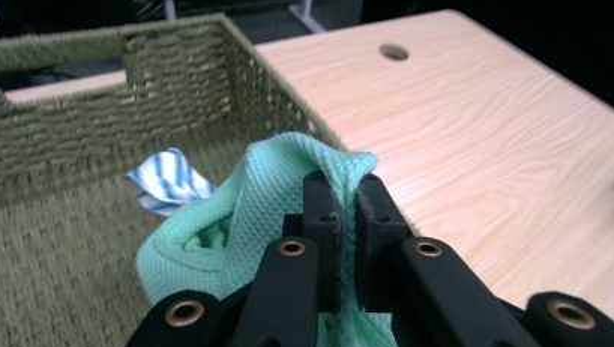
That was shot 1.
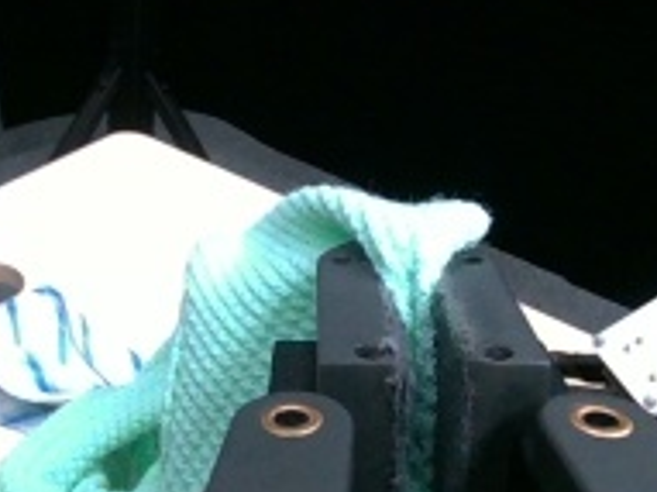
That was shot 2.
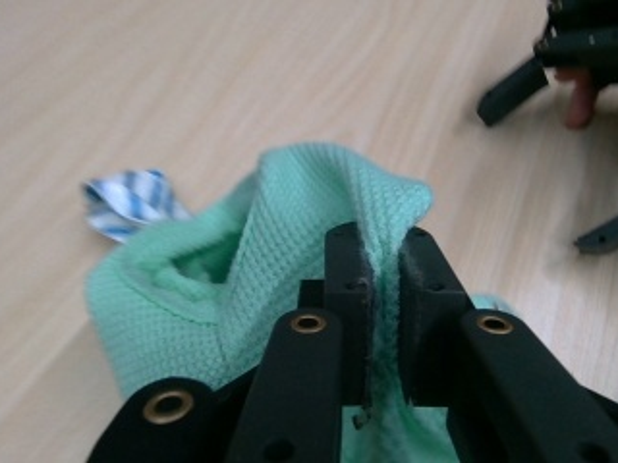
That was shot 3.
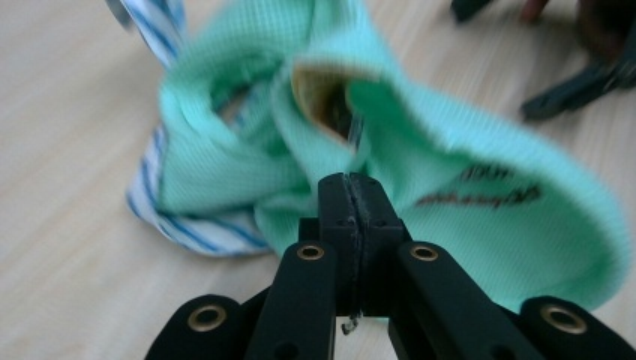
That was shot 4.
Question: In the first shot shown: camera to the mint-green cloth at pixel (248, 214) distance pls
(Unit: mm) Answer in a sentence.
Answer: The mint-green cloth at pixel (248, 214) has a depth from the camera of 131mm.

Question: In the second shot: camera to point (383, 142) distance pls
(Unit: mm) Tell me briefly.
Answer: Point (383, 142) appears at a camera distance of 1566mm.

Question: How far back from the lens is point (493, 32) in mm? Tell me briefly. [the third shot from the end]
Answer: From the lens, point (493, 32) is about 1342mm away.

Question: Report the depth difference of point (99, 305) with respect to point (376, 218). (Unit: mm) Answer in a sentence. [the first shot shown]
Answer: From the viewpoint, point (99, 305) is farther than point (376, 218) by approximately 147mm.

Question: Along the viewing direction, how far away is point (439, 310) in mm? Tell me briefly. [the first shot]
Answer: Looking through the camera, point (439, 310) is about 55mm away.

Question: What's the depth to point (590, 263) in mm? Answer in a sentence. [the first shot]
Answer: From the look of it, point (590, 263) is 317mm from the camera.

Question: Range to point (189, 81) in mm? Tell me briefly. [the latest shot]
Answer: Point (189, 81) is at a depth of 158mm.

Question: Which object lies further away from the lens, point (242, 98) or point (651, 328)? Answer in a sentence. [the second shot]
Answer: Of the two, point (242, 98) and point (651, 328), the farther is point (242, 98).

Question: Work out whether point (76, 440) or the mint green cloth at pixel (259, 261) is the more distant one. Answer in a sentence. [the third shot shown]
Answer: For point (76, 440) versus the mint green cloth at pixel (259, 261), the deeper object is point (76, 440).

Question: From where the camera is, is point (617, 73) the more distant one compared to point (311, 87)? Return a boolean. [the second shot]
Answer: False

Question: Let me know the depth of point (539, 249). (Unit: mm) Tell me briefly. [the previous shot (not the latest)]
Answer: Looking through the camera, point (539, 249) is about 203mm away.

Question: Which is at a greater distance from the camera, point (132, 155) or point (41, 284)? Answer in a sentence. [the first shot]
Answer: Of the pair point (132, 155) and point (41, 284), the one farther out is point (132, 155).

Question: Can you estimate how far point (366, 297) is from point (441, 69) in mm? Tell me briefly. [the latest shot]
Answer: Point (441, 69) and point (366, 297) sit about 191mm from each other.

